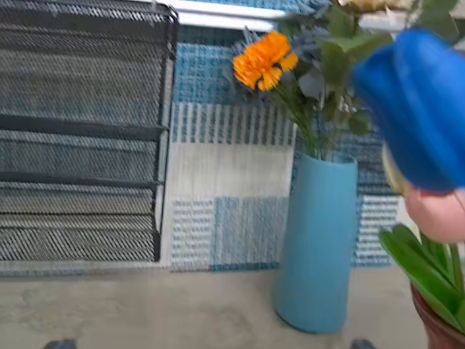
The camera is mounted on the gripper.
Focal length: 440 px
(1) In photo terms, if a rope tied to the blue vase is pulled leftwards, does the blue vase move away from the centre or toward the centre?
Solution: toward the centre
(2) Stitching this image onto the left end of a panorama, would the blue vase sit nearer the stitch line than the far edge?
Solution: yes
